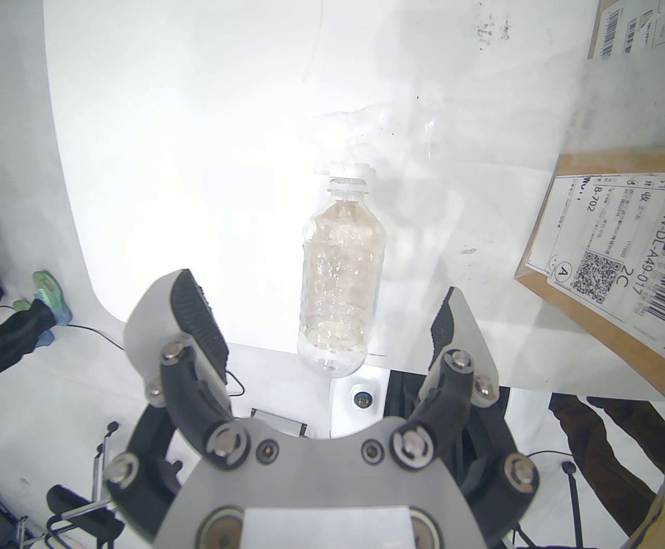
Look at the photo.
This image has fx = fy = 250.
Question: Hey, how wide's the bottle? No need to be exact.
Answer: Approximately 6cm.

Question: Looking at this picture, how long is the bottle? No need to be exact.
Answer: Approximately 17cm.

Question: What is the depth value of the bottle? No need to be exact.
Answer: Approximately 18cm.

